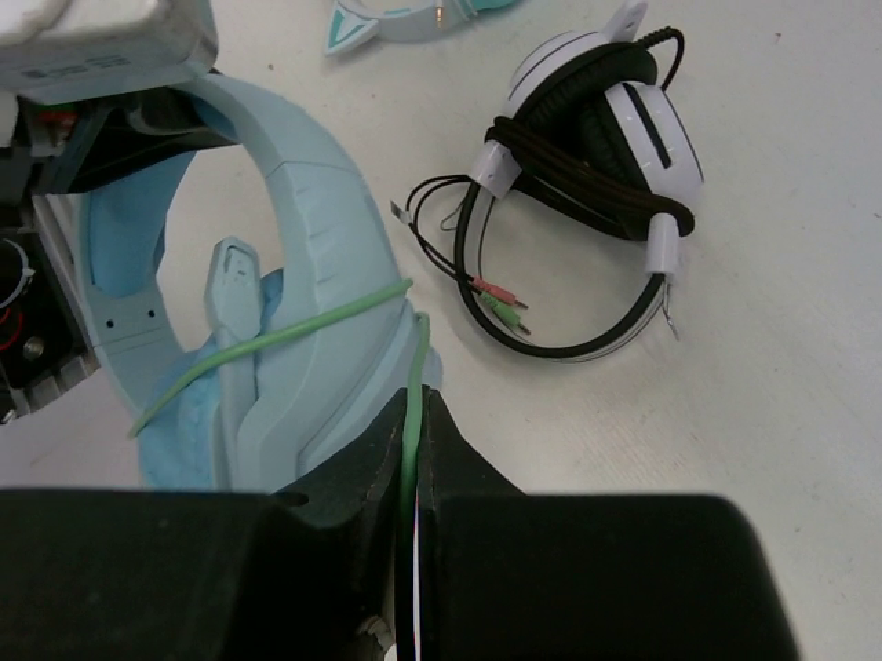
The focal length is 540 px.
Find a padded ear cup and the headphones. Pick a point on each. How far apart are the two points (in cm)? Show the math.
Padded ear cup: pixel (549, 113), depth ≈ 32.0 cm
Headphones: pixel (252, 426), depth ≈ 16.7 cm
Offset across the image ≈ 20.3 cm
Depth offset = 32.0 − 16.7 = 15.3 cm
Distance = √(offset across the image² + depth offset²) = √(20.3² + 15.3²) = 25.4 cm
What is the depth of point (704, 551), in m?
0.032
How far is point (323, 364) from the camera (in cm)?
16.6
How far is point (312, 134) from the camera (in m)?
0.172
